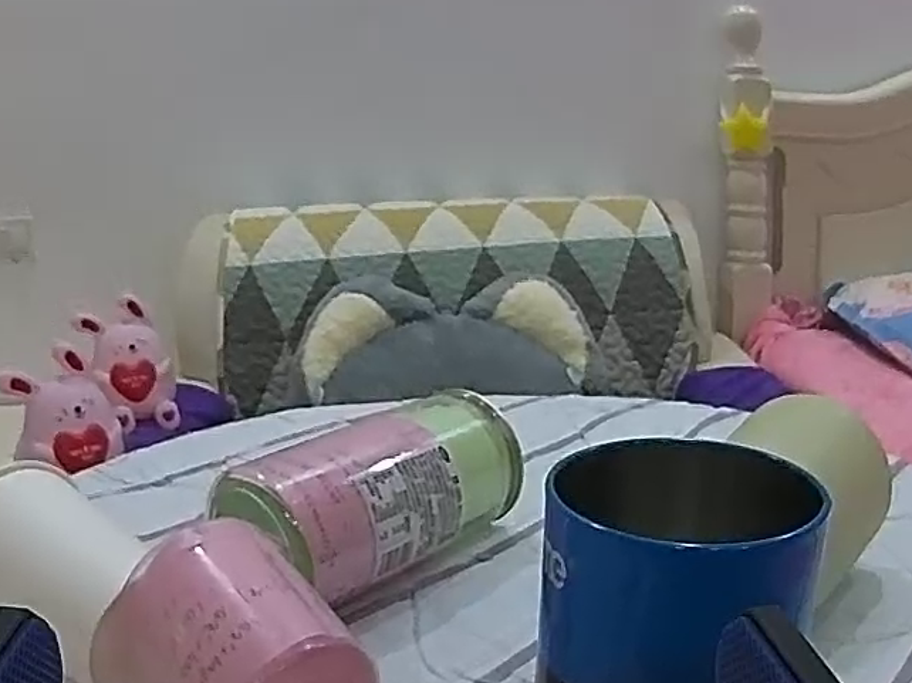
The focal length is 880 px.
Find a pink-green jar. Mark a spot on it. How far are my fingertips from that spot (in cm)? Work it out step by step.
Where the fingertips would meet: at (380, 599), depth ≈ 13.1 cm
Pink-green jar: at (389, 497), depth ≈ 34.3 cm
Ahead = object depth - fingertip depth = 34.3 - 13.1 = 21.2 cm
Right of the fingertips ≈ 0.3 cm
Down from the fingertips ≈ 1.5 cm
Distance = √(ahead² + right² + down²) = √(21.2² + 0.3² + 1.5²) = 21.3 cm
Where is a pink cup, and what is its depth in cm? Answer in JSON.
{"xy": [247, 660], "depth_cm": 23.0}
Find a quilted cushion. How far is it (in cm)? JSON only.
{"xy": [270, 318], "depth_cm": 120.3}
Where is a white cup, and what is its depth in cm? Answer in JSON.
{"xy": [34, 568], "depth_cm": 28.2}
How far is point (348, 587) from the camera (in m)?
0.330
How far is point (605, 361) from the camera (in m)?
1.129
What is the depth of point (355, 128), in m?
1.333
